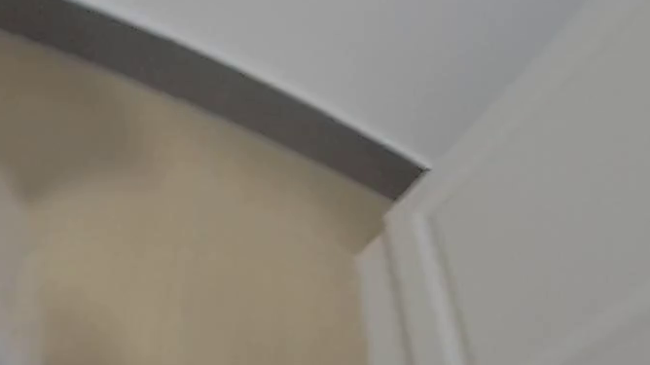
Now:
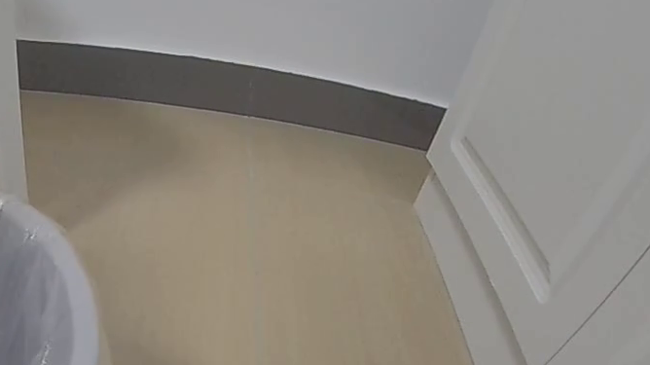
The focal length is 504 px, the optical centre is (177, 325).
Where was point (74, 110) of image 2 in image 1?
[32, 61]
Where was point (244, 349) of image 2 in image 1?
out of view
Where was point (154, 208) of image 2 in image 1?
[92, 209]
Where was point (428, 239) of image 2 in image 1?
[364, 300]
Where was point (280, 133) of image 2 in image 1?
[243, 144]
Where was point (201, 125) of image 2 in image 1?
[163, 114]
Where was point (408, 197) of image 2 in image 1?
[353, 248]
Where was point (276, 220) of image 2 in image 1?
[219, 250]
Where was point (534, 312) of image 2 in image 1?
out of view
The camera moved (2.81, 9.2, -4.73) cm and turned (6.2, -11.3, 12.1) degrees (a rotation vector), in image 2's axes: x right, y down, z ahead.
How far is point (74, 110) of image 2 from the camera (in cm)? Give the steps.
Same point in image 1: (32, 61)
Lens distortion: too large to triangulate
Estimated depth ≈ 80.7 cm
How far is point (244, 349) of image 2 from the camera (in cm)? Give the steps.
Same point in image 1: out of view, so can't triangulate
Estimated depth ≈ 51.4 cm
